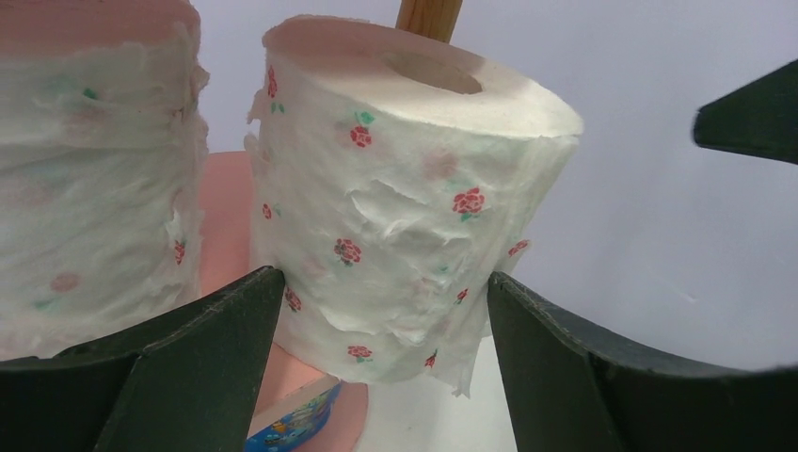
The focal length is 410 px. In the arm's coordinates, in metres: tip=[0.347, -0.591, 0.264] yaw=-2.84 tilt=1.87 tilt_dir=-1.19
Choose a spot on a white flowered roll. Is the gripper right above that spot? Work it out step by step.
White flowered roll: pixel (411, 151)
Where the gripper would land: (382, 277)
Gap right in the picture: about -0.006 m (measured parallel to the ground, though from here the point appears right of the landing spot)
Gap up in the picture: about -0.019 m (measured parallel to the ground, though from here the point appears above the landing spot)
Picture right, in the arm's axes = (cos(yaw), sin(yaw)) = (cos(-2.84), sin(-2.84)) = (-0.955, -0.297)
Picture up, in the arm's axes = (-sin(yaw), cos(yaw)) = (0.297, -0.955)
Move = gap right * picture right + gap up * picture up = -0.006 * (-0.955, -0.297) + (-0.019) * (0.297, -0.955) = (0.000, 0.020) m
New position = tip + move = (0.347, -0.591) + (0.000, 0.020) = (0.347, -0.571) m
Distance to move = sqrt(0.000^2 + 0.020^2) = 0.02000 m
Lined up (within 0.02 m)? 0.02000 >= 0.02, so no
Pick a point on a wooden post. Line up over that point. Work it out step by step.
Wooden post: pixel (433, 23)
Where the gripper would land: (382, 277)
Gap right in the picture: about 0.003 m
Gap up in the picture: about 0.110 m
Picture right, in the arm's axes = (cos(yaw), sin(yaw)) = (cos(-2.84), sin(-2.84)) = (-0.955, -0.297)
Picture up, in the arm's axes = (-sin(yaw), cos(yaw)) = (0.297, -0.955)
Move = gap right * picture right + gap up * picture up = 0.003 * (-0.955, -0.297) + 0.110 * (0.297, -0.955) = (0.030, -0.106) m
New position = tip + move = (0.347, -0.591) + (0.030, -0.106) = (0.377, -0.697) m
Distance to move = sqrt(0.030^2 + (-0.106)^2) = 0.110 m
Lined up before the move (within 0.02 m)? 0.110 >= 0.02, so no
